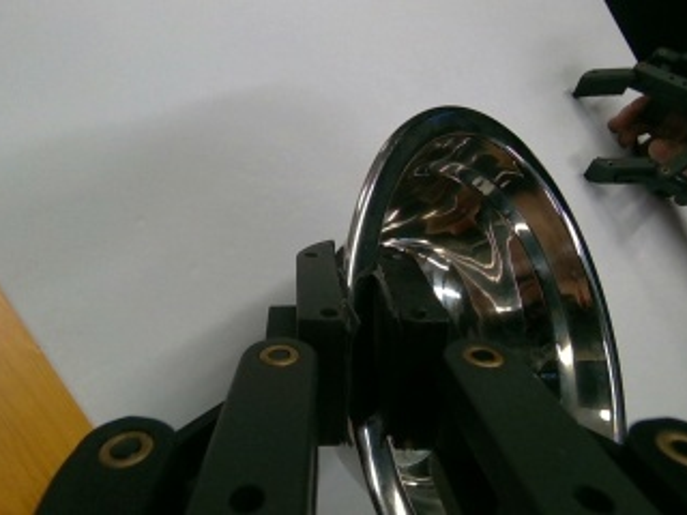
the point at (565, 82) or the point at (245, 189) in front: the point at (245, 189)
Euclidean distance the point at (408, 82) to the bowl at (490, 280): 14 centimetres
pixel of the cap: no cap in view
